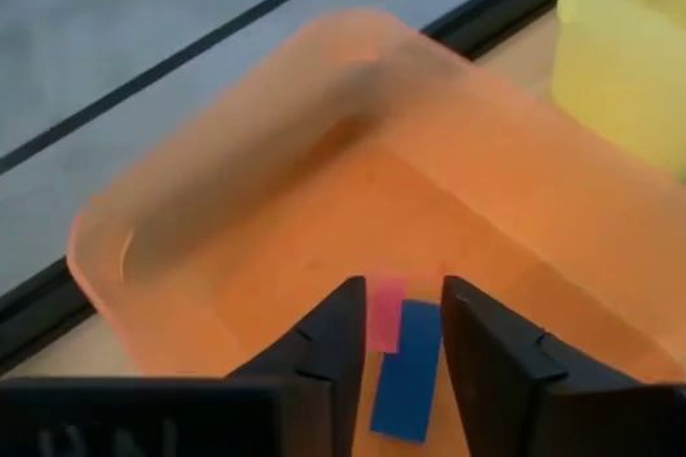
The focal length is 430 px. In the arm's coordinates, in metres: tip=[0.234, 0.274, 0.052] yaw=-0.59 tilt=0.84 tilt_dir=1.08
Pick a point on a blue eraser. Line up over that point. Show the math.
Blue eraser: pixel (407, 370)
Spot straight below the gripper: (412, 348)
Gap right in the image ≈ -0.002 m
Gap up in the image ≈ -0.009 m
Image right, in the arm's axes = (cos(yaw), sin(yaw)) = (cos(-0.59), sin(-0.59)) = (0.831, -0.556)
Image up, in the arm's axes = (-sin(yaw), cos(yaw)) = (0.556, 0.831)
Move = gap right * image right + gap up * image up = -0.002 * (0.831, -0.556) + (-0.009) * (0.556, 0.831) = (-0.007, -0.006) m
Target = tip + move = (0.234, 0.274) + (-0.007, -0.006) = (0.227, 0.268) m
Distance to move = sqrt((-0.007)^2 + (-0.006)^2) = 0.009 m
Lined up to begin with (within 0.02 m)? 0.009 < 0.02, so yes
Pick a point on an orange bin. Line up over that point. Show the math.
Orange bin: pixel (340, 155)
Spot straight below the gripper: (412, 348)
Gap right in the image ≈ -0.031 m
Gap up in the image ≈ 0.091 m
Image right, in the arm's axes = (cos(yaw), sin(yaw)) = (cos(-0.59), sin(-0.59)) = (0.831, -0.556)
Image up, in the arm's axes = (-sin(yaw), cos(yaw)) = (0.556, 0.831)
Move = gap right * image right + gap up * image up = -0.031 * (0.831, -0.556) + 0.091 * (0.556, 0.831) = (0.025, 0.093) m
Target = tip + move = (0.234, 0.274) + (0.025, 0.093) = (0.259, 0.367) m
Distance to move = sqrt(0.025^2 + 0.093^2) = 0.096 m
Lined up to begin with (within 0.02 m)? 0.096 >= 0.02, so no
